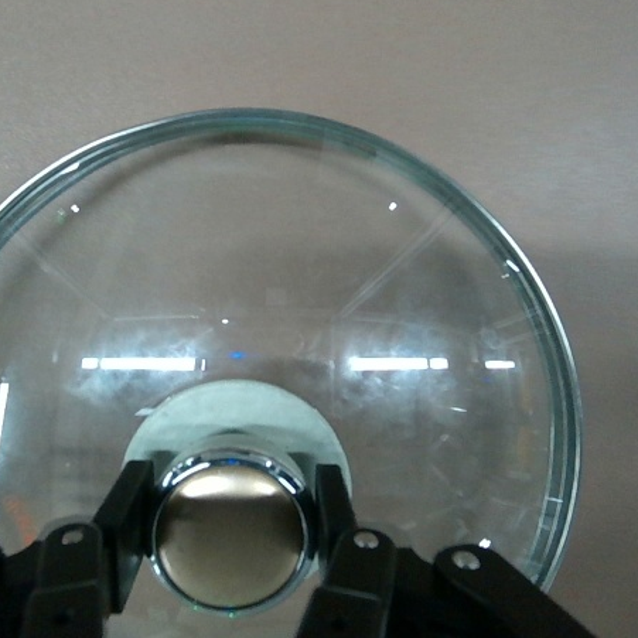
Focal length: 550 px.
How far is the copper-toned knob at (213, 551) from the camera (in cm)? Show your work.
Real span ≈ 3.6 cm
Endpoints: (176, 589), (280, 485)
Span in pixels = sqrt((280 - 176)^2 + (589 - 485)^2) = 147 px
Depth = focal length * real span / span in pixels = 550 * 3.6 / 147 = 13.5 cm
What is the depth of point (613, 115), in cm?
20.8
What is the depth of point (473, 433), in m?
0.213
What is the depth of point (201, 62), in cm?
20.6
